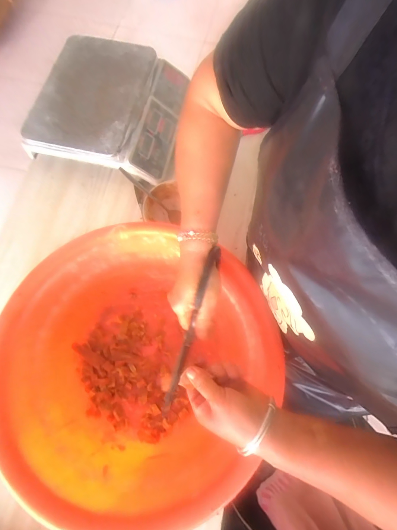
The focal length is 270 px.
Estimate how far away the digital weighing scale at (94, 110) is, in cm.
63.2
